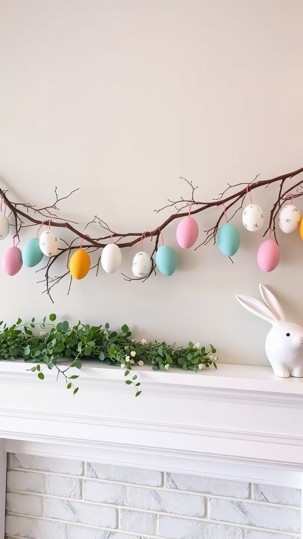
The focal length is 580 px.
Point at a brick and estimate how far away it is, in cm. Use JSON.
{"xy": [144, 498], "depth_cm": 110.3}
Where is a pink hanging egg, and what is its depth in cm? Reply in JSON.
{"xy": [187, 232], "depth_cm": 101.0}
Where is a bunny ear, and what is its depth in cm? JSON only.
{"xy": [257, 308], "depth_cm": 101.1}
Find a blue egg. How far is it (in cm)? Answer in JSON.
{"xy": [228, 239], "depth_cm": 99.9}
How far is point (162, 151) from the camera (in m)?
1.093
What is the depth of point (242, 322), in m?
1.042
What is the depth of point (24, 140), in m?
1.164
